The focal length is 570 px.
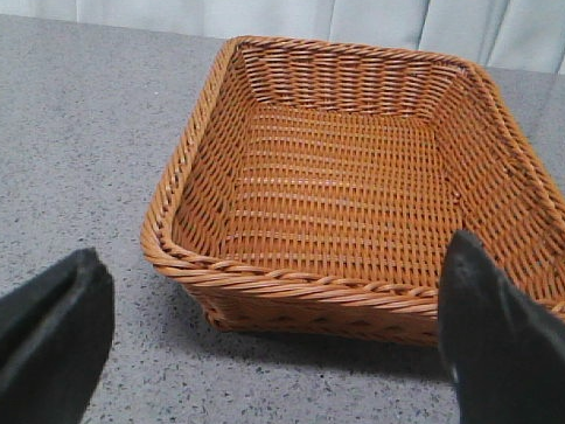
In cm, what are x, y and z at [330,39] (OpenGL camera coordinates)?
(6.2, 21.9, -71.3)

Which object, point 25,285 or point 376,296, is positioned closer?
point 25,285

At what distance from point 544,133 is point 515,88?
12.2cm

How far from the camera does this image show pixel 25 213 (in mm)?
397

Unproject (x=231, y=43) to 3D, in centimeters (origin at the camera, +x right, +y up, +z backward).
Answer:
(-4.7, 15.5, -51.8)

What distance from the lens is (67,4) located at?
2.280 ft

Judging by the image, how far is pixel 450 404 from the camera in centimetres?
30.3

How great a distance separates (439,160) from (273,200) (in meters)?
0.159

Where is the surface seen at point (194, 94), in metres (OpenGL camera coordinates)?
(-0.089, 0.119, -0.571)

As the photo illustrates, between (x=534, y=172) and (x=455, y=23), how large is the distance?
15.13 inches

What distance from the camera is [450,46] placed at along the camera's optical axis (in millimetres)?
713

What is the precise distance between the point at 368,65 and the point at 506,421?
0.479 metres

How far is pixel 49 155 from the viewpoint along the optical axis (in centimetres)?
45.7

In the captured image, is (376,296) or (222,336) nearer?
(376,296)

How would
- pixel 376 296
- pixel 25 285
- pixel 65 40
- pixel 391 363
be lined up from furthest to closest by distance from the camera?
pixel 65 40
pixel 391 363
pixel 376 296
pixel 25 285

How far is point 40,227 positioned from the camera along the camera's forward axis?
1.266ft

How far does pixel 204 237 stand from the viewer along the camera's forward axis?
13.78 inches

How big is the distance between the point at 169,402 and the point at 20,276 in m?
0.129

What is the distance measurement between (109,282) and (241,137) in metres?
0.374

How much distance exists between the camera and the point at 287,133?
503 mm

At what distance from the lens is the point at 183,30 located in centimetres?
71.5

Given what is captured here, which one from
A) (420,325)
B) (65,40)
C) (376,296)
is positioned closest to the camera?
(376,296)

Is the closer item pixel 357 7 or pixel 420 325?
pixel 420 325
